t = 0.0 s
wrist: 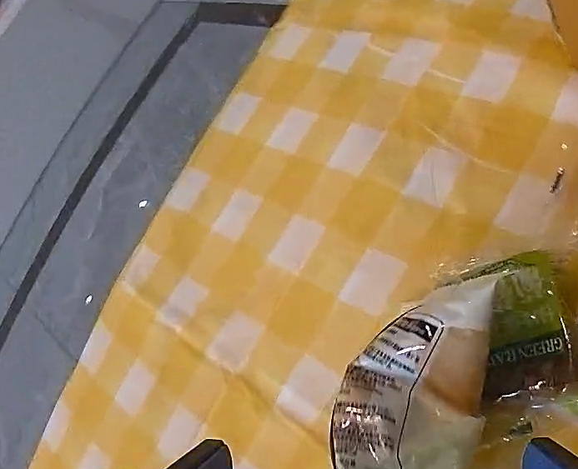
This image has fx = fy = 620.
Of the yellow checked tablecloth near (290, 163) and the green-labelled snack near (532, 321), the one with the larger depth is the yellow checked tablecloth.
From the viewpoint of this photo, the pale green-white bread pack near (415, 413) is 6.8 inches away.
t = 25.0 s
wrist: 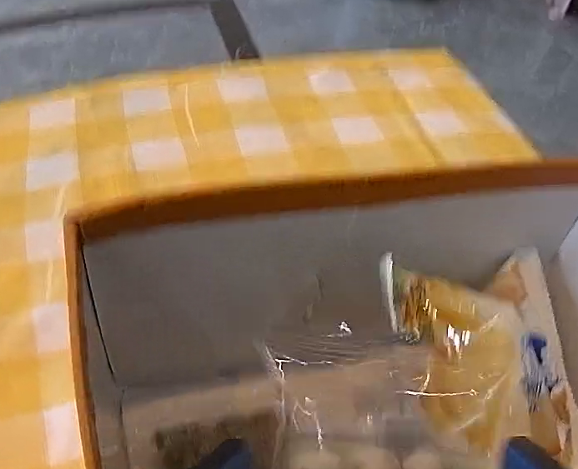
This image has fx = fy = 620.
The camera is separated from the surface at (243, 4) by 52.0 inches.
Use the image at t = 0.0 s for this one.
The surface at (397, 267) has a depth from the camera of 11.3 inches.
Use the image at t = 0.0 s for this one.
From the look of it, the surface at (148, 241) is 15.9 inches from the camera.
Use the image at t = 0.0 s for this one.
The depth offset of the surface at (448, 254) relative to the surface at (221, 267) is -3.1 inches.
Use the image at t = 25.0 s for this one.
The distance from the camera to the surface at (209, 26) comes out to 48.6 inches.
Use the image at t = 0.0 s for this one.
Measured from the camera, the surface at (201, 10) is 53.8 inches away.
